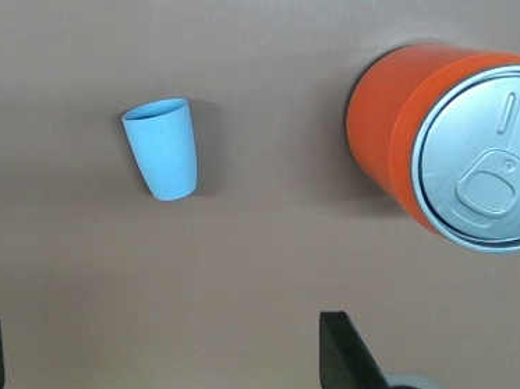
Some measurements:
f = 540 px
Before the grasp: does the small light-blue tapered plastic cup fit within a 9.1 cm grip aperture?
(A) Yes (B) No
(A)
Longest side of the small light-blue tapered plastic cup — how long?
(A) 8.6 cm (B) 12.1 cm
(B)
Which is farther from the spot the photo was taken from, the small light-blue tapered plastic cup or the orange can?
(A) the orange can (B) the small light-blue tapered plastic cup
(B)
